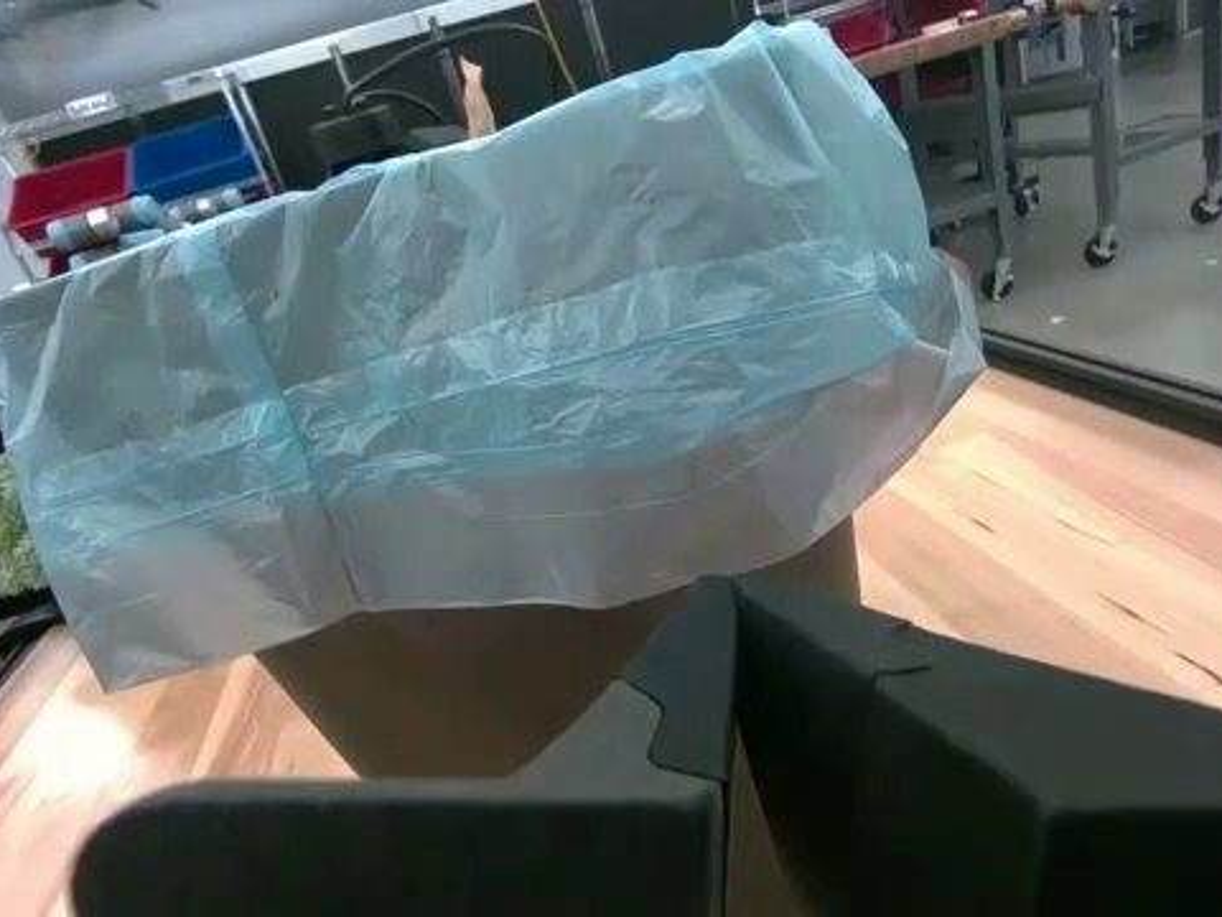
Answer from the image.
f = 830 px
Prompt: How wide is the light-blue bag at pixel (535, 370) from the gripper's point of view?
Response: Something like 8.6 centimetres.

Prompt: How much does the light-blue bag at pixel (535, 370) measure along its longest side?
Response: I'd put the light-blue bag at pixel (535, 370) at 19.1 centimetres.

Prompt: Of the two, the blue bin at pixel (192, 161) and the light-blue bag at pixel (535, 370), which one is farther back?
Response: Looks like the blue bin.

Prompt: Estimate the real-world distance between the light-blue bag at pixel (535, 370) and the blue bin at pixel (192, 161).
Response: My estimate is 469.2 centimetres.

